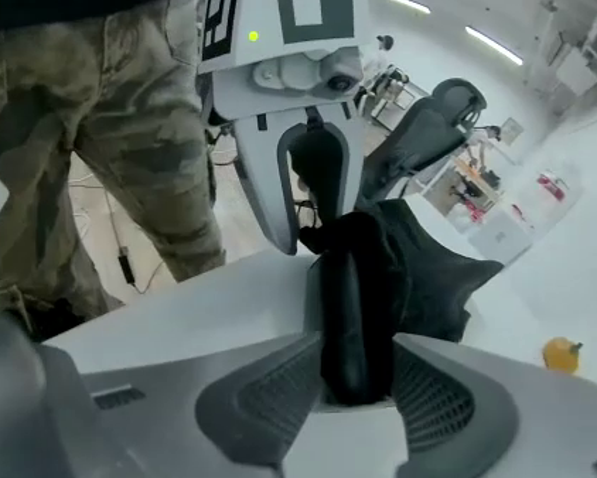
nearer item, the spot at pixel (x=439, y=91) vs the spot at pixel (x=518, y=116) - The spot at pixel (x=439, y=91)
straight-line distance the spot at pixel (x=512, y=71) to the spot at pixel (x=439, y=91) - 4.7 metres
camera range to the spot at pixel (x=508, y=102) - 2.5 metres
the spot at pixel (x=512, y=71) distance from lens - 2.1 metres
